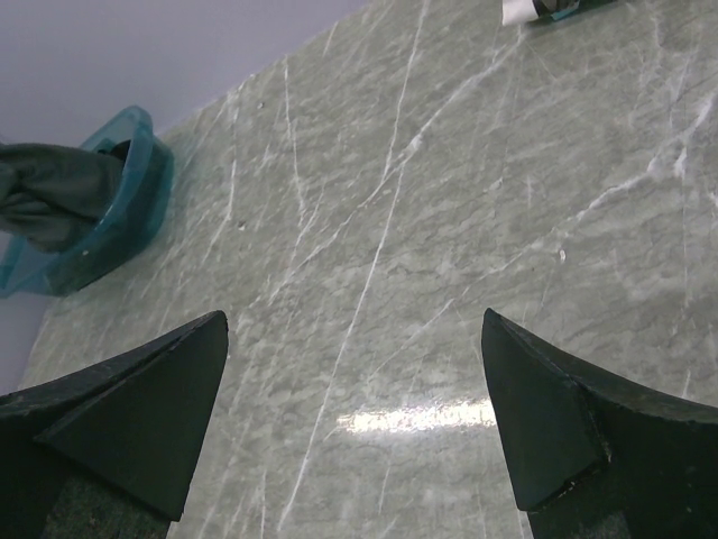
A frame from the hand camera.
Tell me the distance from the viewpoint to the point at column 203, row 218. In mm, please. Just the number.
588
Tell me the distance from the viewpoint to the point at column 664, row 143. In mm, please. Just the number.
293
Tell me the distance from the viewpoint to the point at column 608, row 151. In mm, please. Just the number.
312
